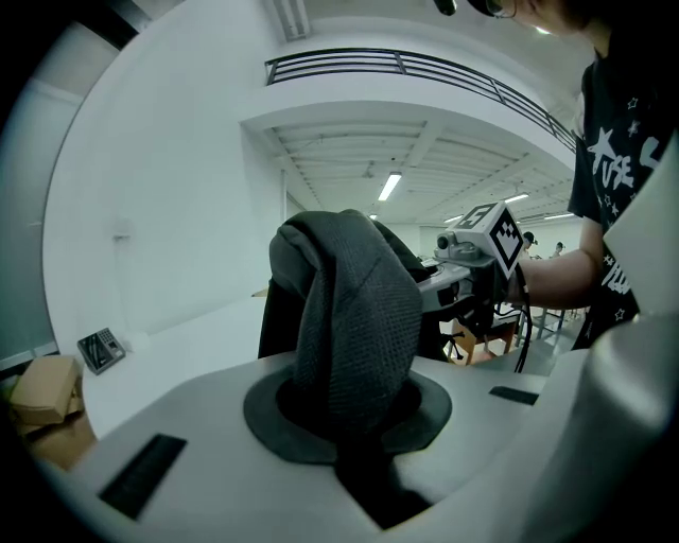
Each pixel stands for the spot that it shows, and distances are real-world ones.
the point at (414,179) / the point at (440,192) distance: 1.12 meters
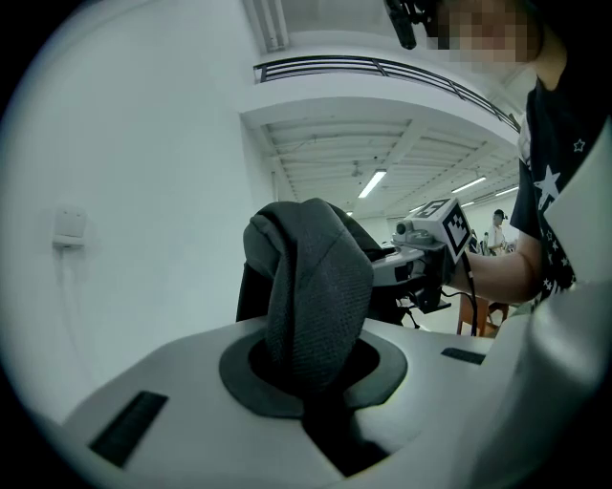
the point at (189,181) / the point at (379,219) distance: 6.23 meters
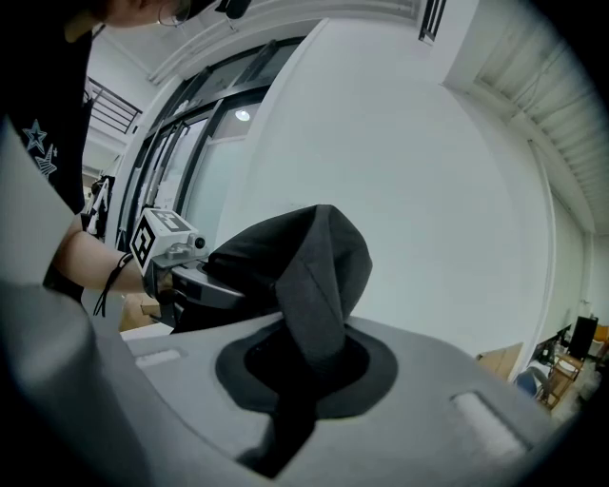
the point at (422,194) / the point at (375,217) distance: 0.23 meters
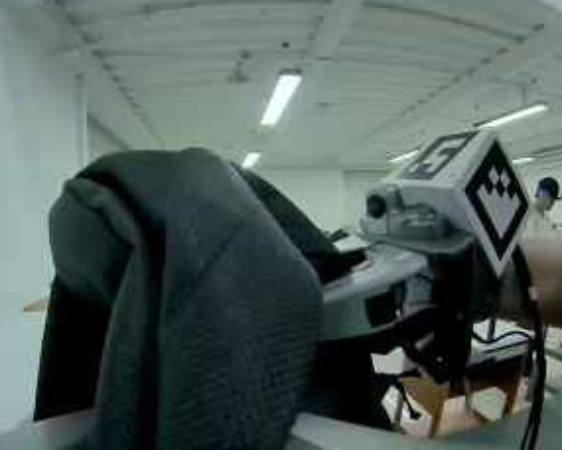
the point at (26,176) / the point at (348,121) distance: 4.44 meters
